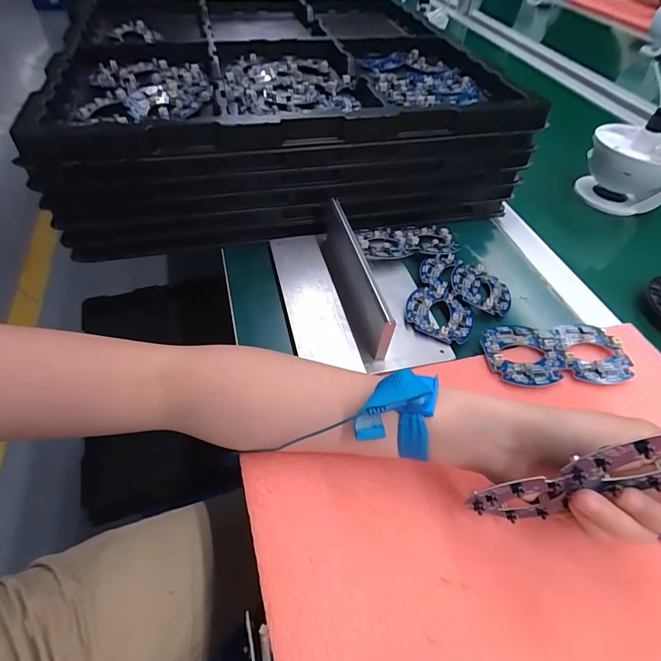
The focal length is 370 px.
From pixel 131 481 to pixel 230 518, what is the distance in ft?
0.860

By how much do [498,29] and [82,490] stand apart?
172.8cm

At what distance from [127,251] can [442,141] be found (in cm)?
36.2

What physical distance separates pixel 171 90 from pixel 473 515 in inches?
19.89

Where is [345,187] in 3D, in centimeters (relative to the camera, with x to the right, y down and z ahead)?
(1.6, -15.7, 42.2)

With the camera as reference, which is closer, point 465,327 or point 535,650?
point 535,650

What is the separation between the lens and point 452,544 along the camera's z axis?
0.803ft

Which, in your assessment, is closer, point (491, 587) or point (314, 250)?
point (491, 587)

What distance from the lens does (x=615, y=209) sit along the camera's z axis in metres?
0.556

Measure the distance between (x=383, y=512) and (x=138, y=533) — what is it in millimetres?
329

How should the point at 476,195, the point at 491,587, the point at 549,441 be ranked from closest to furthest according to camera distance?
the point at 549,441 < the point at 491,587 < the point at 476,195

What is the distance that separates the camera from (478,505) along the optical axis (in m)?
0.233

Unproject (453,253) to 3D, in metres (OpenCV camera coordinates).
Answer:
(0.139, -0.087, 0.438)

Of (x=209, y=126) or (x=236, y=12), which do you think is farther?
(x=236, y=12)

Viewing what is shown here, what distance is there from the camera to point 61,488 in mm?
578

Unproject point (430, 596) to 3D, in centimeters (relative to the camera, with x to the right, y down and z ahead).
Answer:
(6.1, 16.3, 22.6)

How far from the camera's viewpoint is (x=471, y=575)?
0.234 m

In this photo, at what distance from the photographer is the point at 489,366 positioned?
0.338m

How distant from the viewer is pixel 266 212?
1.378 feet

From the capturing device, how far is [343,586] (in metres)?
0.224

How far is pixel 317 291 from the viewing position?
15.24 inches

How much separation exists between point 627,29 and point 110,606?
2126 millimetres

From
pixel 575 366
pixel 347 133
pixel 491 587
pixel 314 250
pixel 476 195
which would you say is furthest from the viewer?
pixel 476 195
